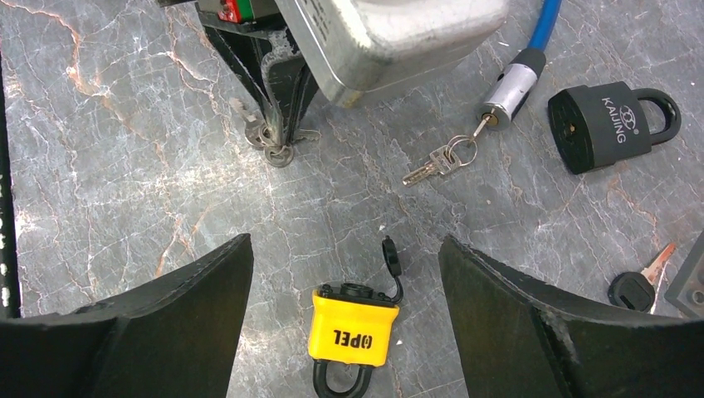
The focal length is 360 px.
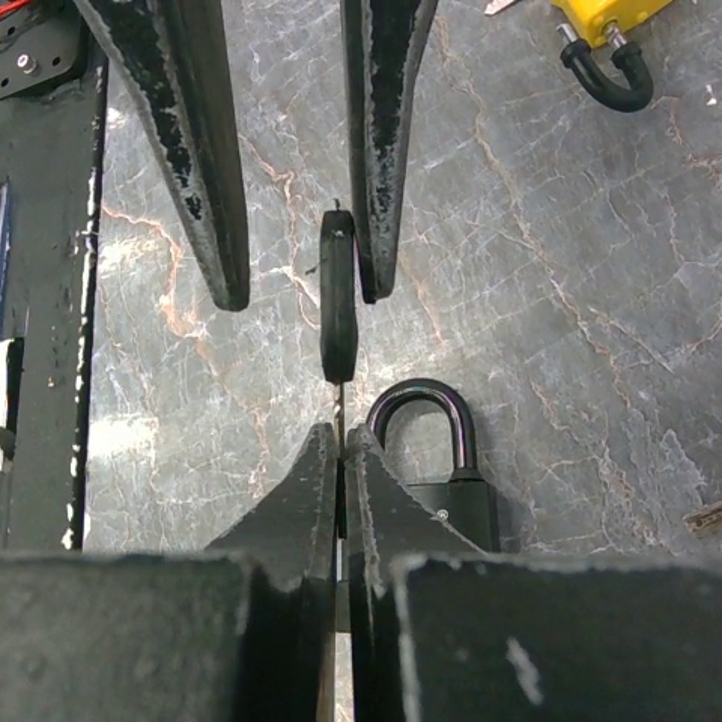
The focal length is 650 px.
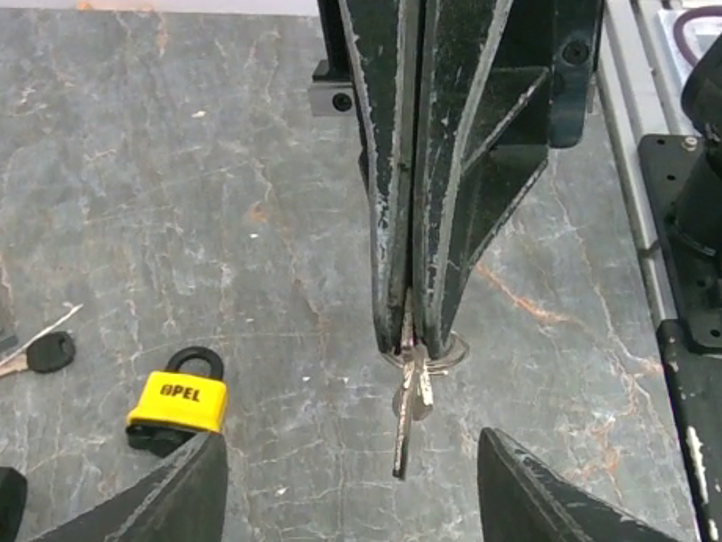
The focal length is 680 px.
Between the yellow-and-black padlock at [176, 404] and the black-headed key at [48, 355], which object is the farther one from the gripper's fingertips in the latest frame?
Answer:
the black-headed key
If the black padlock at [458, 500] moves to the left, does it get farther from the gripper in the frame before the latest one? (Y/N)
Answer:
N
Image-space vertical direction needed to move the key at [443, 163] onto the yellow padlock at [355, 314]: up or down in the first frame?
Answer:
down
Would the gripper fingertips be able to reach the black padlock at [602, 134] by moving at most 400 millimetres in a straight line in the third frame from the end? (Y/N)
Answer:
Y
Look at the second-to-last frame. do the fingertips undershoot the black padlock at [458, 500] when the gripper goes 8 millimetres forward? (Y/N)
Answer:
Y
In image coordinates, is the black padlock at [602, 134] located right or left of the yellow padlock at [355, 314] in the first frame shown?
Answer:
right
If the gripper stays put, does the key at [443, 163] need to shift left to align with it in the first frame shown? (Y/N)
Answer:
Y
